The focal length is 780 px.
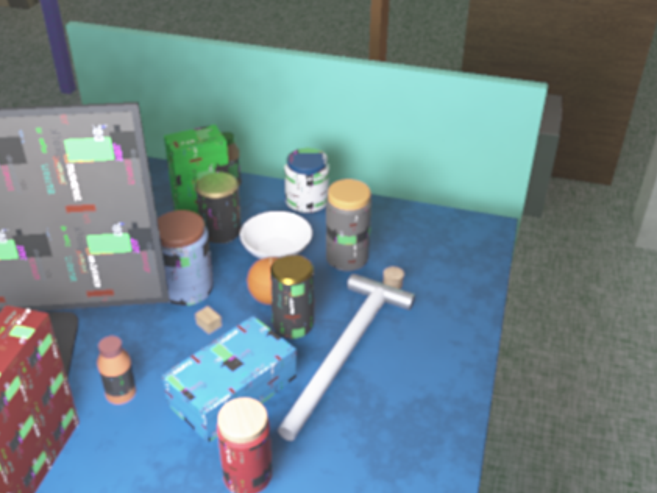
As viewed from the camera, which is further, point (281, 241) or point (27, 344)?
point (281, 241)

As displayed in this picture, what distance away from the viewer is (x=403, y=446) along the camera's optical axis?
1.08 m

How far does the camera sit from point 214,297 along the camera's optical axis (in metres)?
1.30

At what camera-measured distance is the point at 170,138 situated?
4.498 feet

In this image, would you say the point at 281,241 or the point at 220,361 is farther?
the point at 281,241

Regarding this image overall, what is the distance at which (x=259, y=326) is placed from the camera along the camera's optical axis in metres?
1.16

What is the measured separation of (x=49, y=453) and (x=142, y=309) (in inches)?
11.94

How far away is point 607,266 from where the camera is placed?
2.36m

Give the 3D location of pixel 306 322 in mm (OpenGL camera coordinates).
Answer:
(-34, -117, -1215)

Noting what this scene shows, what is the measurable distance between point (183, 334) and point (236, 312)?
93mm

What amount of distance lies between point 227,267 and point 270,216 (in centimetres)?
13.1

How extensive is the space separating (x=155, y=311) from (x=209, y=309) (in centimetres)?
9.8

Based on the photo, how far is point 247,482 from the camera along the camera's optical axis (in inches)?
39.03

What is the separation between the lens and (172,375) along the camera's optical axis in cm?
108.7

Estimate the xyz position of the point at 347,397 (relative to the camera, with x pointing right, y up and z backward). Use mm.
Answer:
(27, -218, -1141)

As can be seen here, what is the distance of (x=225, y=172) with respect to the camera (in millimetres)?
1406
